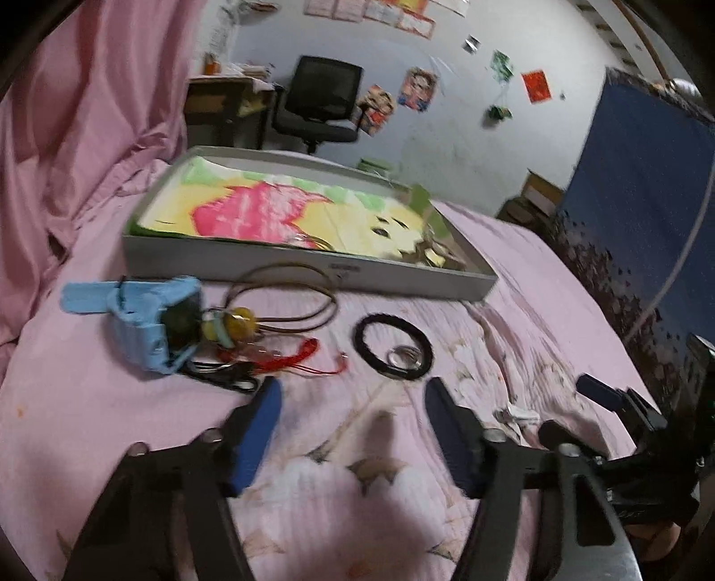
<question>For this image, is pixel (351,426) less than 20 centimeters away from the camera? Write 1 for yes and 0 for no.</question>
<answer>1</answer>
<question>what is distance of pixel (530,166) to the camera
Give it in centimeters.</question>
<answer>203.4 centimeters</answer>
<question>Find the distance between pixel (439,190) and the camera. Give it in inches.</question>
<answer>86.3 inches</answer>
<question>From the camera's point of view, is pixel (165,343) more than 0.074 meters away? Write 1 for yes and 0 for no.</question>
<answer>1</answer>
